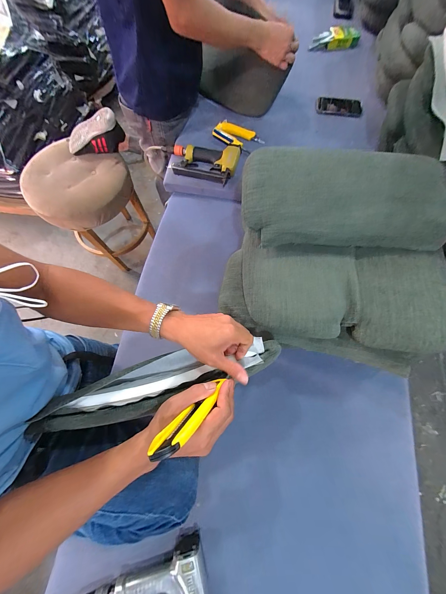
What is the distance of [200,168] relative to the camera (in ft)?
2.17

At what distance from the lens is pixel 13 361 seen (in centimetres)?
22.5

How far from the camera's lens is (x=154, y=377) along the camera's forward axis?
1.205 ft

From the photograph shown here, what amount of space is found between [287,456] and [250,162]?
0.66 meters

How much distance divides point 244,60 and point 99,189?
2.339 feet

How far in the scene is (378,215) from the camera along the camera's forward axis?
0.42 m

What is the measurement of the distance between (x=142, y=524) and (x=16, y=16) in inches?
97.19

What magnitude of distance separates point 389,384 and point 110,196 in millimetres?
1179

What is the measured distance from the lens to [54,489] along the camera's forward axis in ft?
0.83

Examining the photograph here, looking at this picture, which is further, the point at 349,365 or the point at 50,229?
the point at 50,229

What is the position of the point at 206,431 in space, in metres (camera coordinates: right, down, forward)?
(-0.020, 0.167, 0.259)

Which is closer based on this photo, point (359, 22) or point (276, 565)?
point (276, 565)

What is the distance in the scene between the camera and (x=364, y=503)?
1.456 ft

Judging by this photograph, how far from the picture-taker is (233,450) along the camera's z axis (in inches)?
19.53

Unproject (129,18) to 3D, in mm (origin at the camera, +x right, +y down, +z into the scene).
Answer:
(-225, -669, 501)

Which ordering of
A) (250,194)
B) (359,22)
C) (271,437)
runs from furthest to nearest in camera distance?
(359,22), (271,437), (250,194)

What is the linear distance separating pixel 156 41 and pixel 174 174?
0.967 ft

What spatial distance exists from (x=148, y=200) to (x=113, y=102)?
944 mm

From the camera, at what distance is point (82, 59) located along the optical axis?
160.2 centimetres

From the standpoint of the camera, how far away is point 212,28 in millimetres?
513

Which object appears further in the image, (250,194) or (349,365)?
(349,365)

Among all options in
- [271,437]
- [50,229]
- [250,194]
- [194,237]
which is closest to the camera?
[250,194]

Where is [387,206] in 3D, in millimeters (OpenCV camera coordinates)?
(329, -181, 418)
